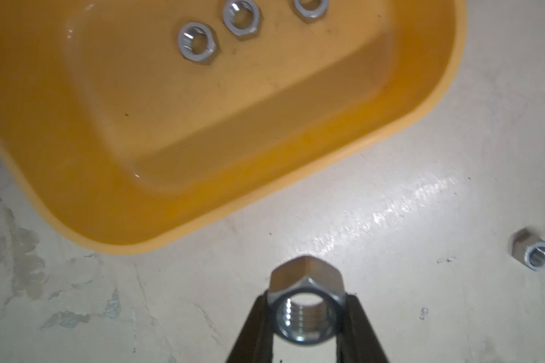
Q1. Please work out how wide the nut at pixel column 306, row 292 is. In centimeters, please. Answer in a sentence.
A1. That'd be about 2.4 cm.

